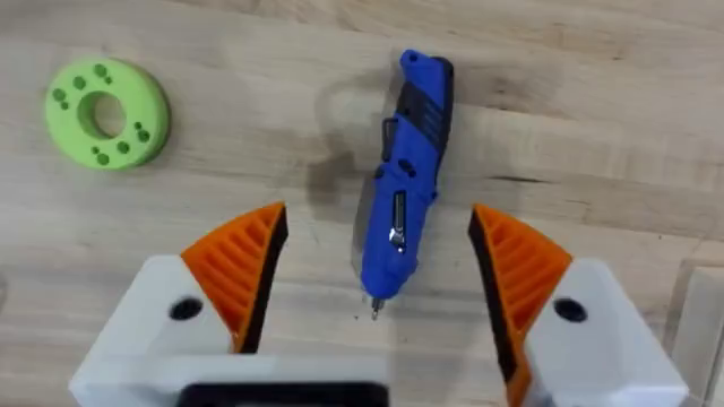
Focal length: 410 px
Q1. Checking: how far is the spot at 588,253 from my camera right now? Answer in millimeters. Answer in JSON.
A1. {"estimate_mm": 395}

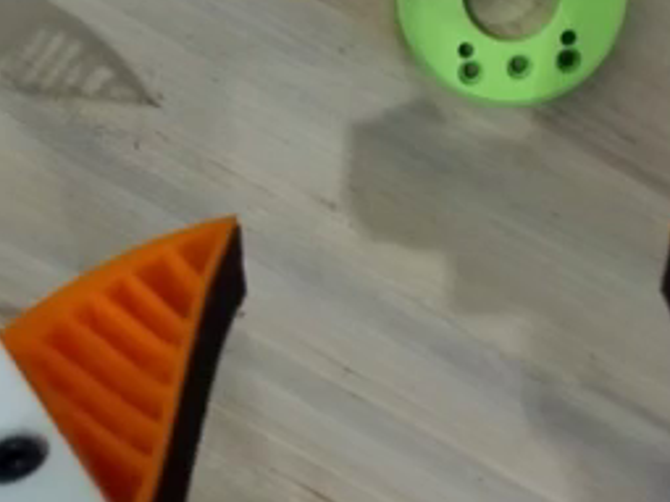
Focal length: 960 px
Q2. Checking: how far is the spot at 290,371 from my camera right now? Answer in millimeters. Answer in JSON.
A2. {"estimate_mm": 443}

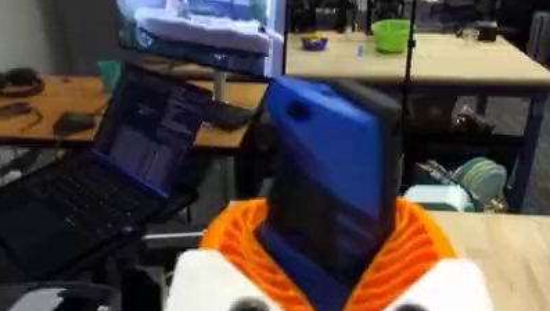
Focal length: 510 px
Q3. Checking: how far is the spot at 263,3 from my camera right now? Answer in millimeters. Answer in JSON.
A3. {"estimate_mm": 1481}

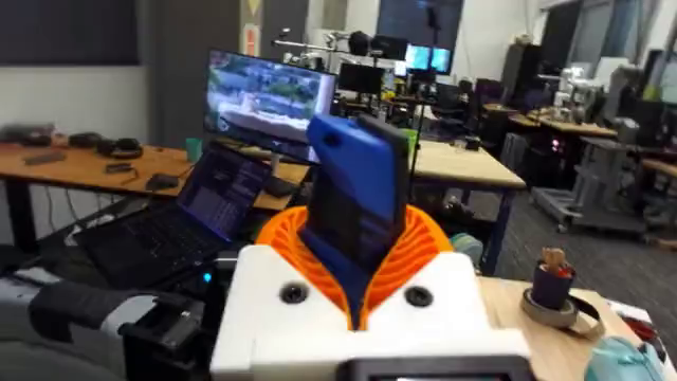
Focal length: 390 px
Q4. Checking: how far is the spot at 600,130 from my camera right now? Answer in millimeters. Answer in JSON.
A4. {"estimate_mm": 4280}

